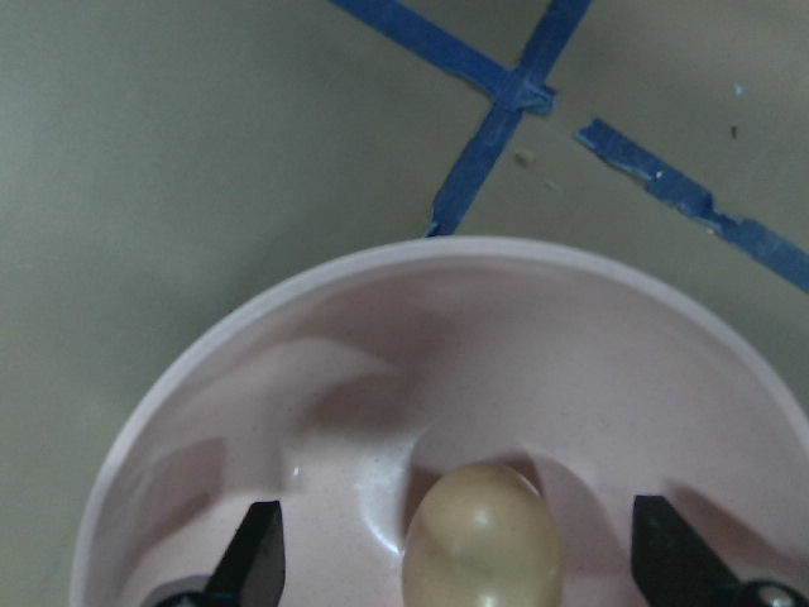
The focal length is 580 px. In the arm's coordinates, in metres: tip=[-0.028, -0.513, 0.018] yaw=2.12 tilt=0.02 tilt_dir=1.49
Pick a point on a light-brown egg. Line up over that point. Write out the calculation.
Light-brown egg: pixel (480, 538)
Going straight down, the gripper lands at: (453, 515)
Error right in the picture ≈ 0.006 m
Error up in the picture ≈ 0.001 m
Picture right, in the arm's axes = (cos(yaw), sin(yaw)) = (cos(2.12), sin(2.12)) = (-0.522, 0.853)
Picture up, in the arm's axes = (-sin(yaw), cos(yaw)) = (-0.853, -0.522)
Move = error right * picture right + error up * picture up = 0.006 * (-0.522, 0.853) + 0.001 * (-0.853, -0.522) = (-0.004, 0.005) m
Target = tip + move = (-0.028, -0.513) + (-0.004, 0.005) = (-0.032, -0.508) m
Length of the move = sqrt((-0.004)^2 + 0.005^2) = 0.006 m
Lined up before moving (within 0.02 m)? 0.006 < 0.02, so yes
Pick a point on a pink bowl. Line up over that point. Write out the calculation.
Pink bowl: pixel (381, 329)
Going straight down, the gripper lands at: (453, 515)
Error right in the picture ≈ -0.018 m
Error up in the picture ≈ 0.052 m
Picture right, in the arm's axes = (cos(yaw), sin(yaw)) = (cos(2.12), sin(2.12)) = (-0.522, 0.853)
Picture up, in the arm's axes = (-sin(yaw), cos(yaw)) = (-0.853, -0.522)
Move = error right * picture right + error up * picture up = -0.018 * (-0.522, 0.853) + 0.052 * (-0.853, -0.522) = (-0.035, -0.042) m
Target = tip + move = (-0.028, -0.513) + (-0.035, -0.042) = (-0.063, -0.555) m
Length of the move = sqrt((-0.035)^2 + (-0.042)^2) = 0.055 m
Lined up before moving (within 0.02 m)? 0.055 >= 0.02, so no
